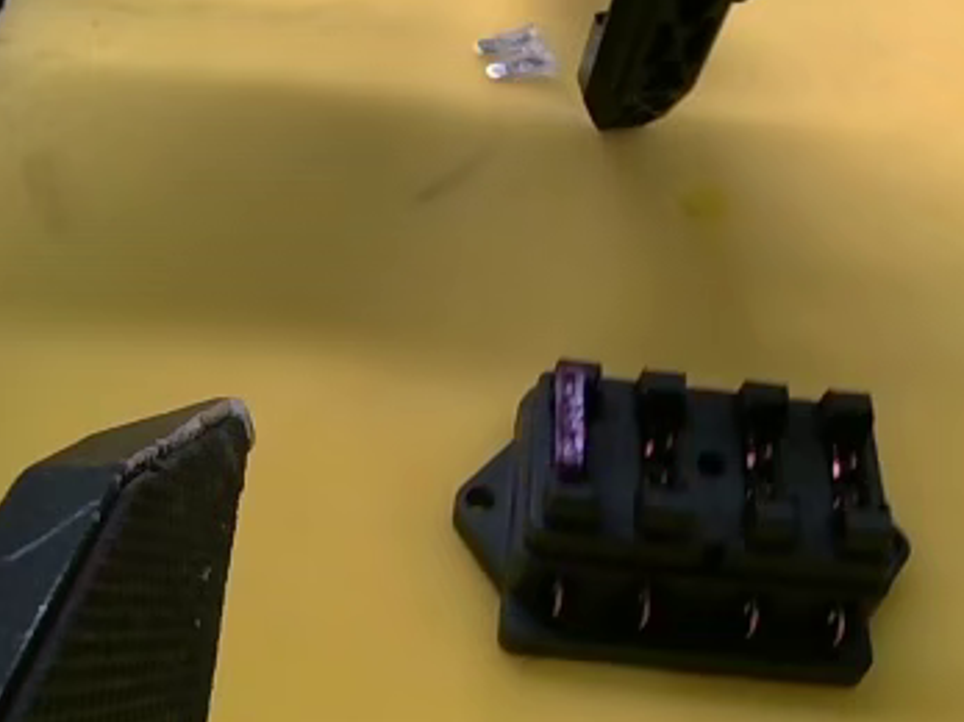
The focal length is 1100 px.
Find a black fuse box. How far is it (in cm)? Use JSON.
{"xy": [668, 523], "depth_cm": 16.8}
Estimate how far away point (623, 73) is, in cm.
26.0
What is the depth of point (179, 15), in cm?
29.1
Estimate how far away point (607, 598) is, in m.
0.177
